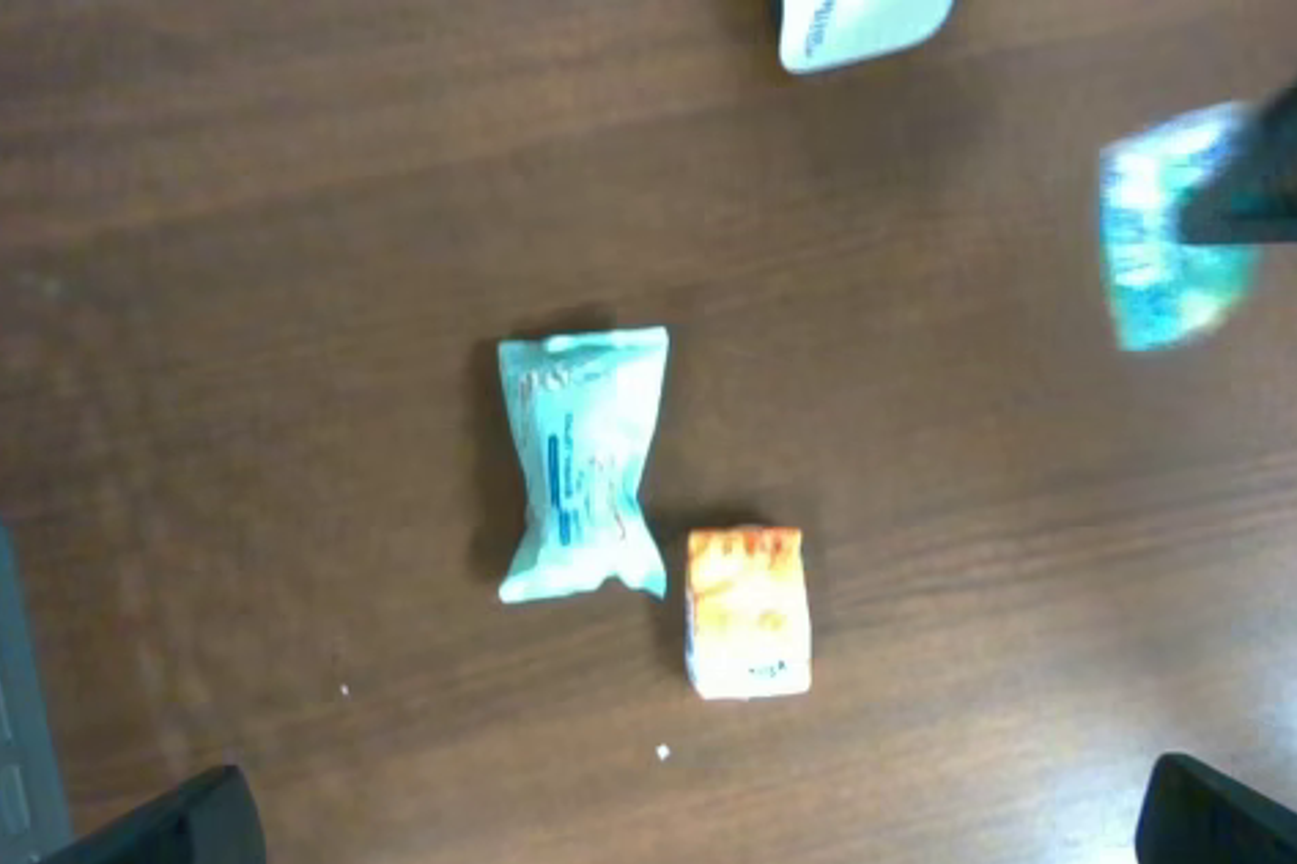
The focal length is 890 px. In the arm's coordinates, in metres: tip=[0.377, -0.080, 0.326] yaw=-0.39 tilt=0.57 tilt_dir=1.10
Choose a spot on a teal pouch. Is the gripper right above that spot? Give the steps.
Teal pouch: at (579, 379)
Where the gripper would land: (667, 644)
Gap right in the picture ≈ -0.042 m
Gap up in the picture ≈ 0.117 m
Picture right, in the arm's axes = (cos(yaw), sin(yaw)) = (cos(-0.39), sin(-0.39)) = (0.925, -0.380)
Picture up, in the arm's axes = (-sin(yaw), cos(yaw)) = (0.380, 0.925)
Move = gap right × picture right + gap up × picture up = -0.042 × (0.925, -0.380) + 0.117 × (0.380, 0.925) = (0.006, 0.124) m
New position = tip + move = (0.377, -0.080) + (0.006, 0.124) = (0.383, 0.044) m
Length of the move = √(0.006² + 0.124²) = 0.124 m
Lined up (within 0.02 m)? 0.124 ≥ 0.02, so no
